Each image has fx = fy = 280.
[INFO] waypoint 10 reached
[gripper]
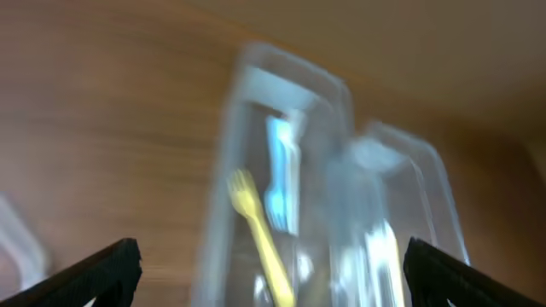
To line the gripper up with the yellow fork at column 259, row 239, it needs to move 1.5 cm left.
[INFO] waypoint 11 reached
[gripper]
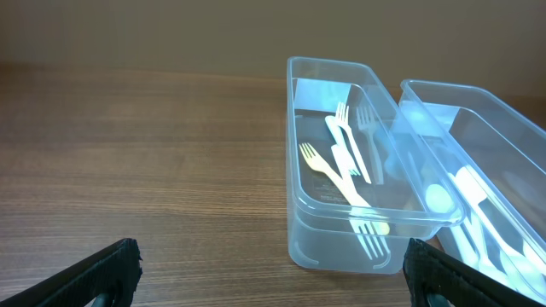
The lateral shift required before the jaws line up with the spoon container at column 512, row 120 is 30.6 cm right.
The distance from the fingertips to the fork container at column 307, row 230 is 13.2 cm.
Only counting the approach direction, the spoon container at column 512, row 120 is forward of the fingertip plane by 26.5 cm.
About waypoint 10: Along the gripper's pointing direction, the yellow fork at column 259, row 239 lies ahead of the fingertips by 16.8 cm.
